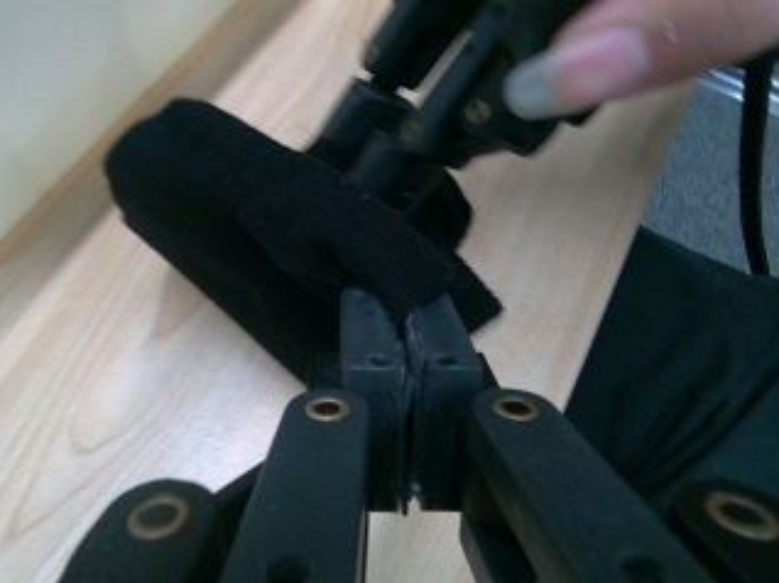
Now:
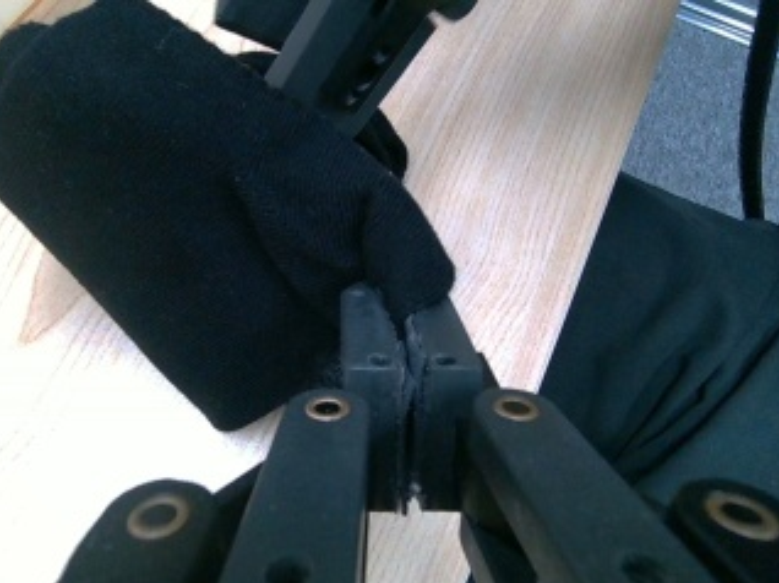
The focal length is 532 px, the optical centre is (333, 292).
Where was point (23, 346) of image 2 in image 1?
[155, 340]
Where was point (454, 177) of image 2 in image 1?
[501, 224]
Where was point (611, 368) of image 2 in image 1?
[628, 396]
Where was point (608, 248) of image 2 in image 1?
[628, 291]
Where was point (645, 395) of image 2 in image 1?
[658, 422]
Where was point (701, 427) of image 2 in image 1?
[709, 452]
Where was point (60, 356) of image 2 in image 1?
[184, 349]
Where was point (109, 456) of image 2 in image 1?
[222, 430]
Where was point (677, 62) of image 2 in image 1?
[698, 124]
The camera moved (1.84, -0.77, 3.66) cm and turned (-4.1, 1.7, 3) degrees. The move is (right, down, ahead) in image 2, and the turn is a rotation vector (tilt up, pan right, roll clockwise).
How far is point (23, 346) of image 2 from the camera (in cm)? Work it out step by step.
In image 1: (155, 340)
Lens distortion: small
Corrected for the turn = (155, 340) rotated by (4.1, -1.7, -3) degrees = (140, 312)
Disparity in x = 140 - 23 = 117 px
Pixels from centre = 140 - 333 = -193 px
Depth = (focal length × move right - pixels from centre × move ahead) / disparity = (532 × 1.84 - (-193) × 3.66) / 117 = (978.88 - (-706.38)) / 117 = 1685.26 / 117 = 14.4 cm
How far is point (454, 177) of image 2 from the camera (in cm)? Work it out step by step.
In image 1: (501, 224)
Lens distortion: small
Corrected for the turn = (501, 224) rotated by (4.1, -1.7, -3) degrees = (481, 177)
Disparity in x = 481 - 454 = 27 px
Pixels from centre = 481 - 333 = 148 px
Depth = (focal length × move right - pixels from centre × move ahead) / disparity = (532 × 1.84 - 148 × 3.66) / 27 = (978.88 - 541.68) / 27 = 437.2 / 27 = 16.2 cm
